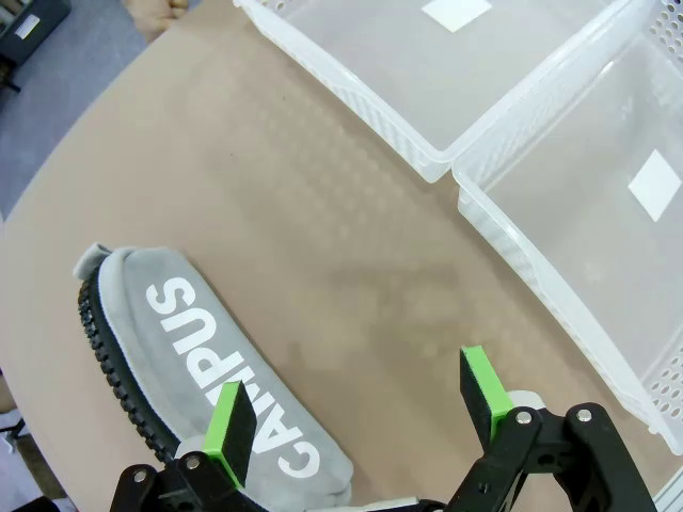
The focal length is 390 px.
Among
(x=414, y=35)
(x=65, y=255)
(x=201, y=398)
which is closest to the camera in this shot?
(x=201, y=398)

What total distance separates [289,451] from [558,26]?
37.2 centimetres

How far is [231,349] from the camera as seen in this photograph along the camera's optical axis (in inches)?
9.04

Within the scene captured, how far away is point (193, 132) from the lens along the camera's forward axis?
27.7 centimetres

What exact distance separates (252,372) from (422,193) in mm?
157

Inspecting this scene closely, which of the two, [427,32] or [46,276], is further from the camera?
[46,276]

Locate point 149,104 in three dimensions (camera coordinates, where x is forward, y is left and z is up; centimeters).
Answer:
(28.7, 16.7, 13.7)

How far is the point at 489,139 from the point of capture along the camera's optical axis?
180 mm

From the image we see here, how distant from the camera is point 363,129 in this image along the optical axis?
25.8cm

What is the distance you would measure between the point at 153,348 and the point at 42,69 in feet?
7.728

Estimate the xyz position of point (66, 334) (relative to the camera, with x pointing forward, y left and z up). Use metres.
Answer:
(0.278, 0.245, -0.064)

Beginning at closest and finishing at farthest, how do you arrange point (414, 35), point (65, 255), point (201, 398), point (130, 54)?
1. point (201, 398)
2. point (414, 35)
3. point (65, 255)
4. point (130, 54)

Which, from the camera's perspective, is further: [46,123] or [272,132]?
[46,123]

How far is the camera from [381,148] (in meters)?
0.254

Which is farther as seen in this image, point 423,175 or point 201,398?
point 423,175

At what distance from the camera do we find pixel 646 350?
210 millimetres

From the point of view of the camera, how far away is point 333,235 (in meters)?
0.252

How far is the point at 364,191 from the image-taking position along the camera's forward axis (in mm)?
253

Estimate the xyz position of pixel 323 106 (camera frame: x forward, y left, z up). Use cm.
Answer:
(26.3, 1.4, 11.2)

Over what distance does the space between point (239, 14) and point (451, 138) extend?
21.7cm

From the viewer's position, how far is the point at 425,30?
0.843 feet

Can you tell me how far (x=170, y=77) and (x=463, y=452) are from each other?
0.372m

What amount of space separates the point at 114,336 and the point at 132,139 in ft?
0.636
